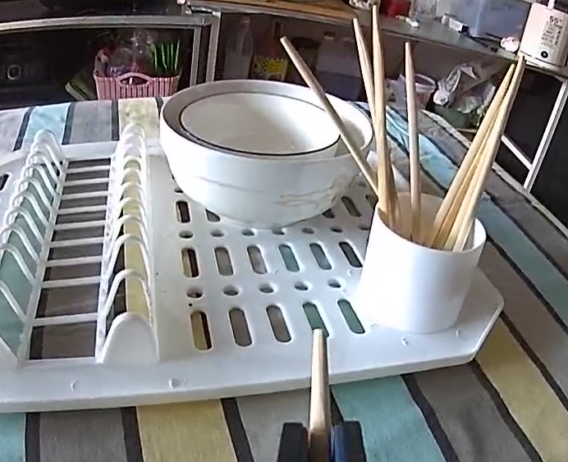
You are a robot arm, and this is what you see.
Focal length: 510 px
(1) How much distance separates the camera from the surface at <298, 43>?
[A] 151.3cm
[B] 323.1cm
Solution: [A]
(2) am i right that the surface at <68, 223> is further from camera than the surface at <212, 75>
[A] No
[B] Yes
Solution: [A]
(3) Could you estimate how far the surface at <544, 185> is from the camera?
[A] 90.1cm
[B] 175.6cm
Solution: [B]
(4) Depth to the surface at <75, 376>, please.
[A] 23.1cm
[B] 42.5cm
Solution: [A]
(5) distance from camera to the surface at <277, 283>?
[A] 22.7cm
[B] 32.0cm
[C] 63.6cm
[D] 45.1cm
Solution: [B]
